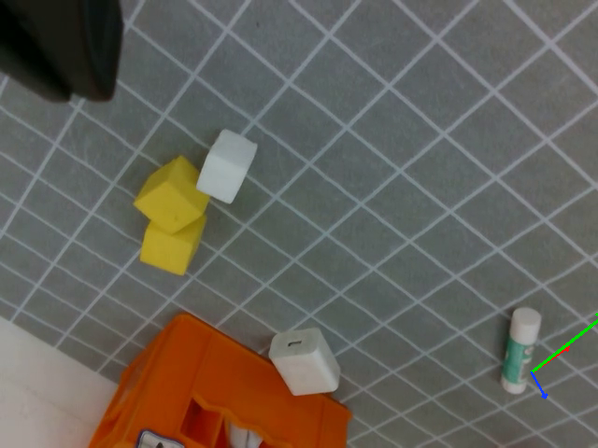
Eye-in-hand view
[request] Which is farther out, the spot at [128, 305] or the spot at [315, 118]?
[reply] the spot at [128, 305]
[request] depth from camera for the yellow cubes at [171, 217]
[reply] 402 millimetres
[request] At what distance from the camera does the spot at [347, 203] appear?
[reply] 415 millimetres
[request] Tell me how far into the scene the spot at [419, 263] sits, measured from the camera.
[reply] 439 millimetres
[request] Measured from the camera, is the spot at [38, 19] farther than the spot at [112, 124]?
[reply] no
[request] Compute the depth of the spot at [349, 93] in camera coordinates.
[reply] 364 millimetres
